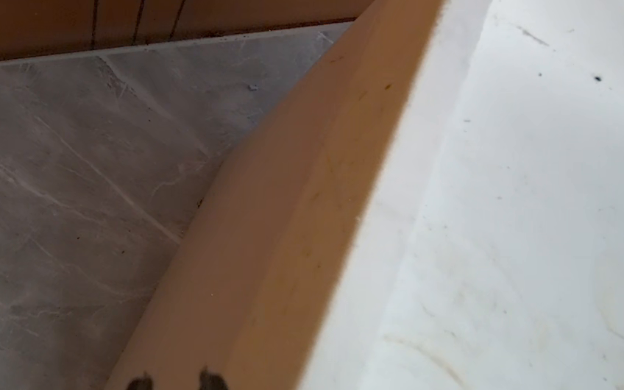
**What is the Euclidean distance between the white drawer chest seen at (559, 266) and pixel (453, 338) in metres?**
0.047 metres

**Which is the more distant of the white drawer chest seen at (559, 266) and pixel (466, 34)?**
the white drawer chest seen at (559, 266)

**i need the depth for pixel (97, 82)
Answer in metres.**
0.374 metres

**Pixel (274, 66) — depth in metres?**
0.455 metres

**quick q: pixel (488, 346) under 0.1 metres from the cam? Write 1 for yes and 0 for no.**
0

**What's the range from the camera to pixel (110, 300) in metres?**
0.347 metres

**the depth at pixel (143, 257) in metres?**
0.364 metres

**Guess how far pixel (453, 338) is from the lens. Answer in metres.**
0.150 metres

